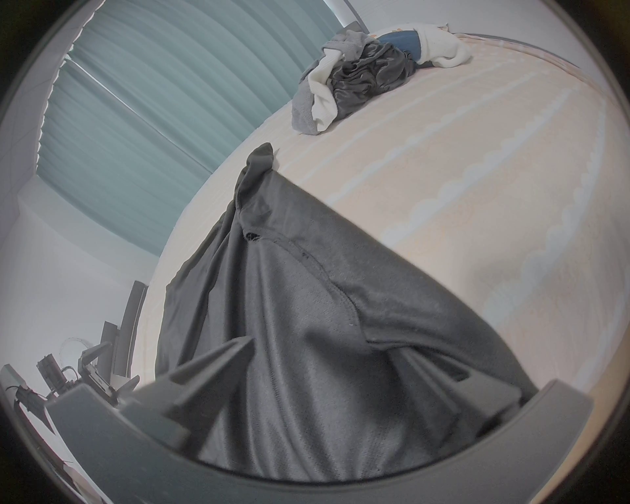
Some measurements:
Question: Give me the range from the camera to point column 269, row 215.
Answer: Approximately 21.7 cm.

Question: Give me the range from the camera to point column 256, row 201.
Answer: Approximately 25.9 cm.

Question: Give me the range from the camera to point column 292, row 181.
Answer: Approximately 23.6 cm.

